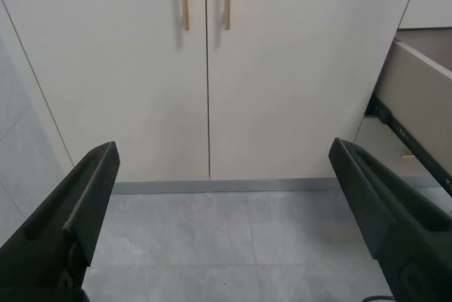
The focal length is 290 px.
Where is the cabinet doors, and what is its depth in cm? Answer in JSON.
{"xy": [202, 80], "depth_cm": 67.8}
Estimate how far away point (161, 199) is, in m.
1.001
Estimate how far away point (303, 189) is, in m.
1.017
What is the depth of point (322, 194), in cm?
100.3
